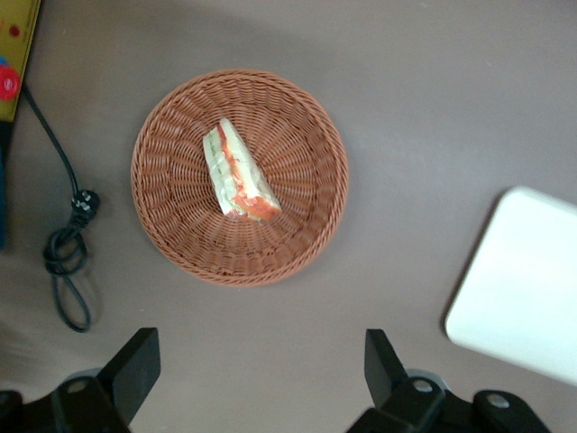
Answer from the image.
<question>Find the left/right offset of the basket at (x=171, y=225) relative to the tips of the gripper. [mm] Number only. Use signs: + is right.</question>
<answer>-158</answer>
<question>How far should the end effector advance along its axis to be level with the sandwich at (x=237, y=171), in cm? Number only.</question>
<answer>27.0</answer>
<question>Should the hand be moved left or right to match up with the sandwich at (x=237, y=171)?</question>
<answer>left</answer>
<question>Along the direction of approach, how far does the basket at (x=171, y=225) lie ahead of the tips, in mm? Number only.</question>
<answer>344</answer>
